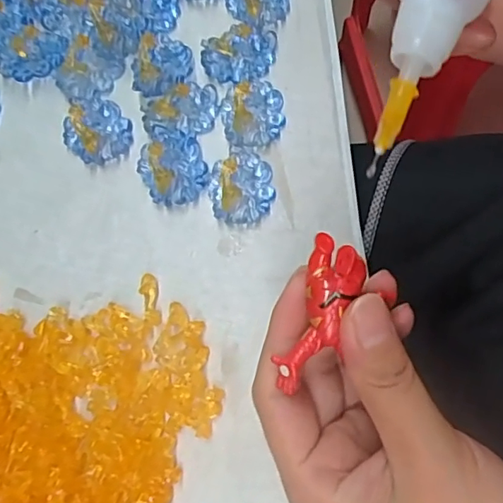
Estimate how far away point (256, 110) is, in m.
0.255
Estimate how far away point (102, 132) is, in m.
0.251
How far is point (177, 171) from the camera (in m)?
0.241
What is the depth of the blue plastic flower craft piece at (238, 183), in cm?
24.6
